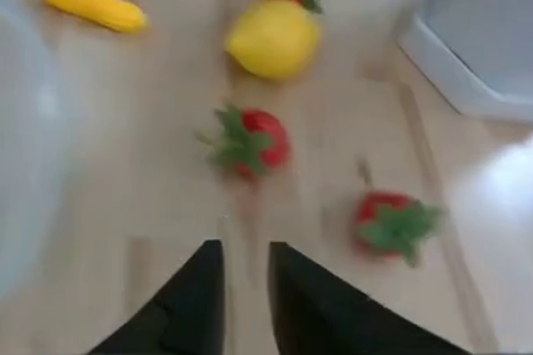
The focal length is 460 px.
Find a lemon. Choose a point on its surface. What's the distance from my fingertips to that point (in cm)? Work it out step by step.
Where the fingertips would meet: pixel (257, 260), depth ≈ 10.9 cm
Lemon: pixel (273, 39), depth ≈ 24.5 cm
Ahead = object depth - fingertip depth = 24.5 - 10.9 = 13.6 cm
Right of the fingertips ≈ 2.2 cm
Down from the fingertips ≈ -9.5 cm
Total distance = sqrt(ahead^2 + right^2 + down^2) = sqrt(13.6^2 + 2.2^2 + (-9.5)^2) = 16.7 cm
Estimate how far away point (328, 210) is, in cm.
23.9
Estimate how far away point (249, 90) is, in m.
0.267
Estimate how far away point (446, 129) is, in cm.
28.4
